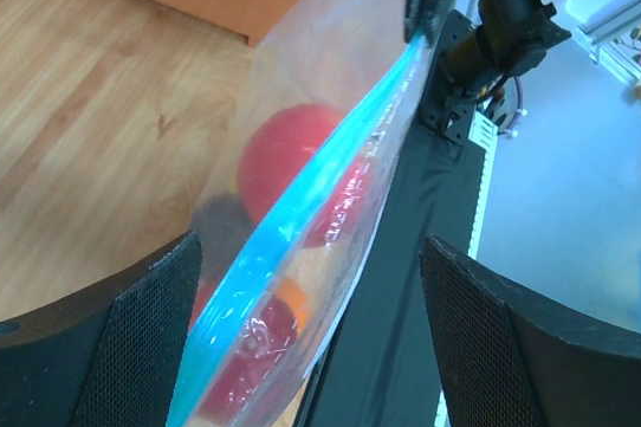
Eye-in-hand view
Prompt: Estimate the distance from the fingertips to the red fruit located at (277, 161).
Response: My estimate: 9.9 centimeters.

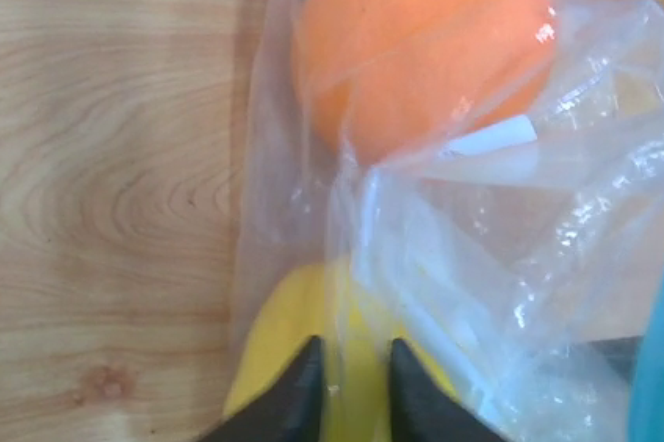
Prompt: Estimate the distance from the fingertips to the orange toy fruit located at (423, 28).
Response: My estimate: 9.3 centimeters.

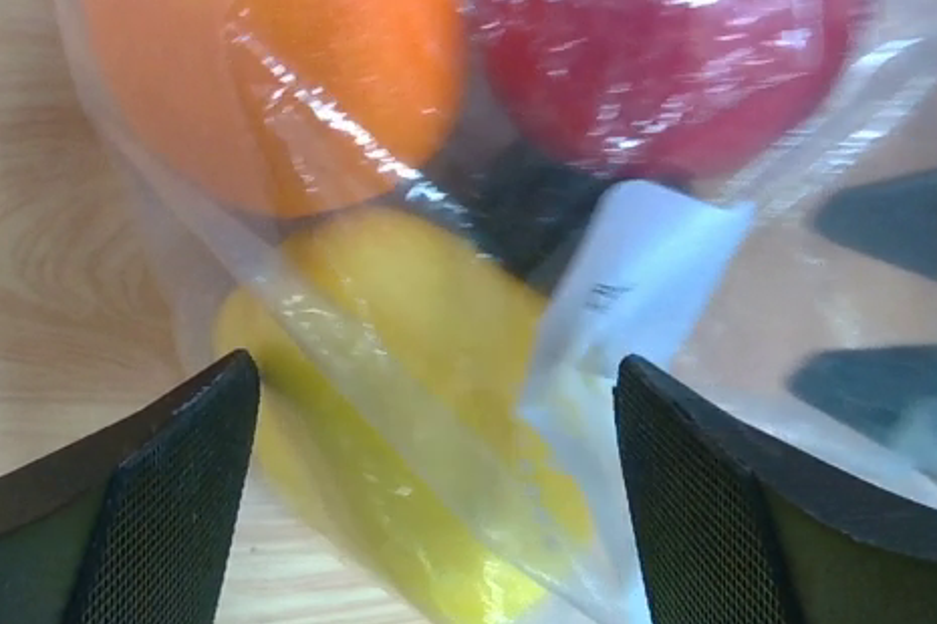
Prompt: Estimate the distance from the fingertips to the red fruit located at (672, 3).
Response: My estimate: 8.9 centimeters.

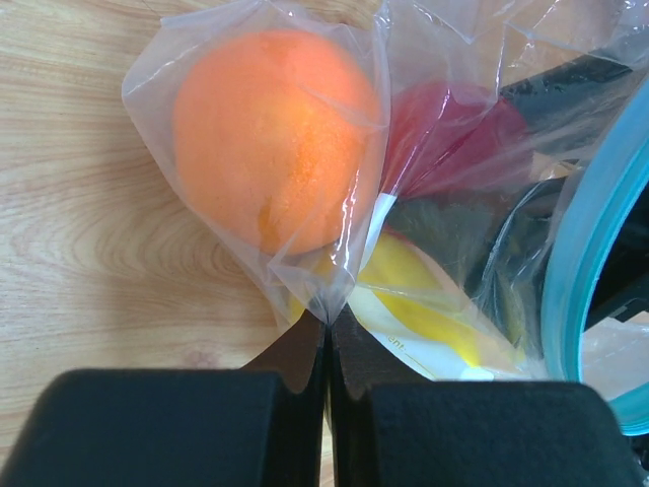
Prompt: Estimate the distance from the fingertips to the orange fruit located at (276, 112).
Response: My estimate: 6.9 centimeters.

